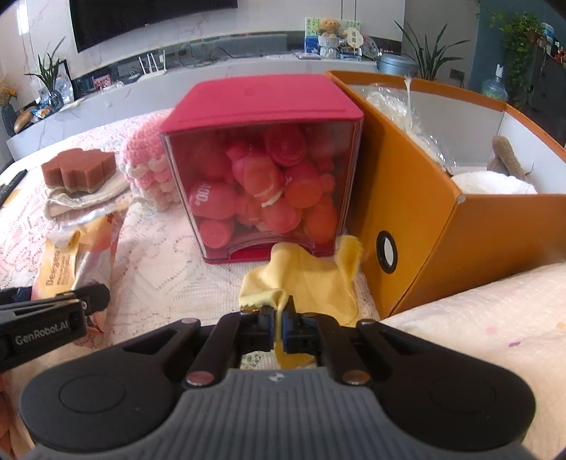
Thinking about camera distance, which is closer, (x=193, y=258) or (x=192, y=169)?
(x=192, y=169)

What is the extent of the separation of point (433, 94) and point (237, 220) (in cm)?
26.4

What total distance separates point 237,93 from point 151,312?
0.543 feet

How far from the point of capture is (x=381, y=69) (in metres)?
1.277

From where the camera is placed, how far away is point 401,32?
131.8cm

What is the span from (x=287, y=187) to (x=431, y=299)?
10.9 cm

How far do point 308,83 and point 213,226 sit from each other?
4.82 inches

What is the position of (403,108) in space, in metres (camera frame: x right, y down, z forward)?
(0.130, -0.138, 0.233)

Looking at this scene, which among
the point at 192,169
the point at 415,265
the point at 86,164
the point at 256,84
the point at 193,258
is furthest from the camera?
the point at 86,164

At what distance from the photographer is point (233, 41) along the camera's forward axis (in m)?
1.400

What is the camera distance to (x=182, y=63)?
1.456 meters

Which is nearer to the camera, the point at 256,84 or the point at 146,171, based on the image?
the point at 256,84

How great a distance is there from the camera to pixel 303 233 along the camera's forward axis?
186 millimetres

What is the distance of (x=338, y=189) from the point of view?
0.532 ft

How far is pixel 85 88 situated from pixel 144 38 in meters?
0.660

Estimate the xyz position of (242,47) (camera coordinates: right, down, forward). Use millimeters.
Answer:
(-252, -1306, 1443)

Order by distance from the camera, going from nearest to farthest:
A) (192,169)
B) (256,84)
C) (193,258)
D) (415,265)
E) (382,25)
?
(415,265) < (192,169) < (256,84) < (193,258) < (382,25)

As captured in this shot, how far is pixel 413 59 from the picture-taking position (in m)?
1.468

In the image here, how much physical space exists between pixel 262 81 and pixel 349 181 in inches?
3.94

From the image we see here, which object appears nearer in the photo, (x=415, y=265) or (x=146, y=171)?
(x=415, y=265)

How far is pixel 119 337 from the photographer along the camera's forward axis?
16.1 centimetres

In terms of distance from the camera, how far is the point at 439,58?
1290 millimetres

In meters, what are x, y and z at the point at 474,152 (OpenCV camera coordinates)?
(0.285, -0.129, 0.296)
